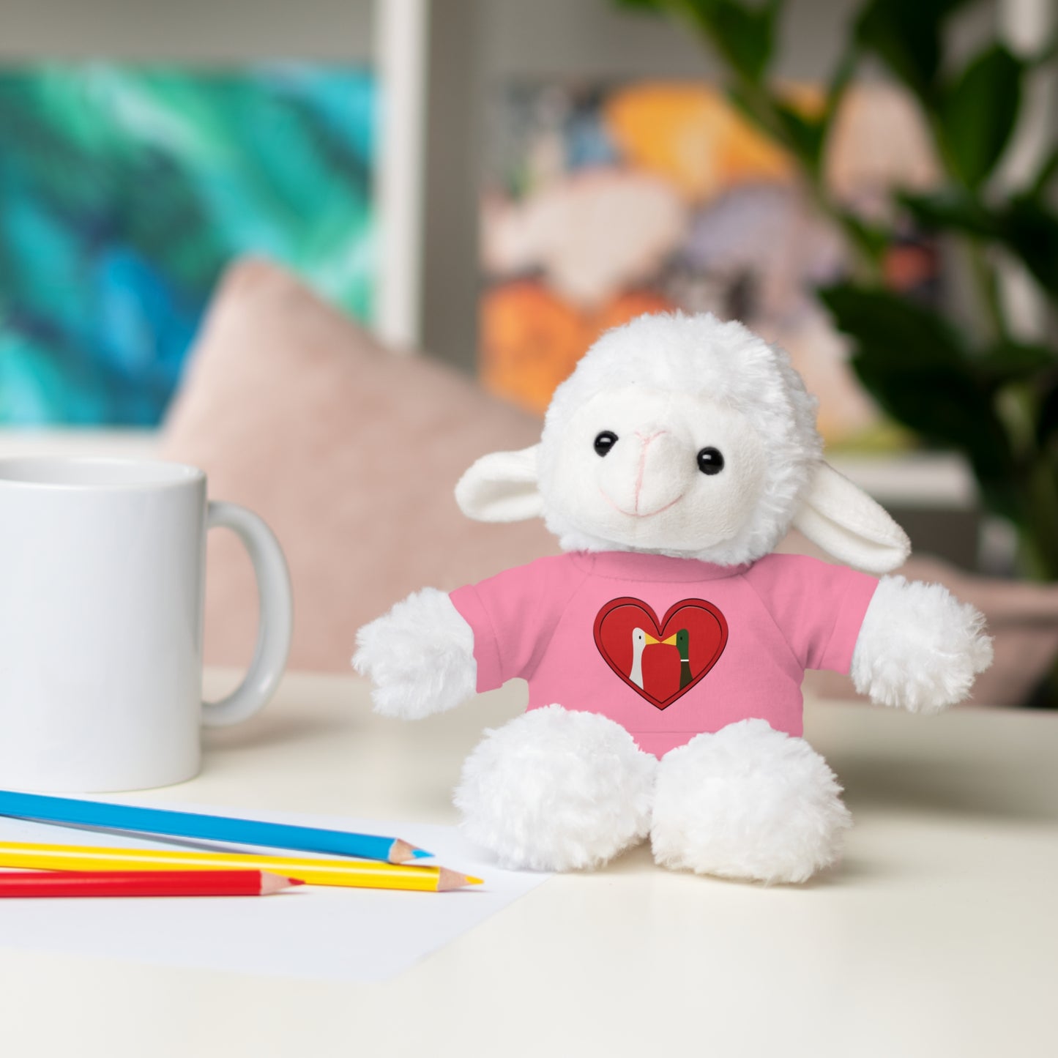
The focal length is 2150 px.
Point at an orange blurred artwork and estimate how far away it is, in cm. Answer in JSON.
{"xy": [679, 230], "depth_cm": 189.4}
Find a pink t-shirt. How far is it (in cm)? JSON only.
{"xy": [665, 637], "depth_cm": 64.4}
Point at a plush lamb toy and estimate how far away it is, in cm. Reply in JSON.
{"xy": [671, 620], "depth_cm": 64.5}
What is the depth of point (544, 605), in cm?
65.8
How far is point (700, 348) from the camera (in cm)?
64.7
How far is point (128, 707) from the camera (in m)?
0.697
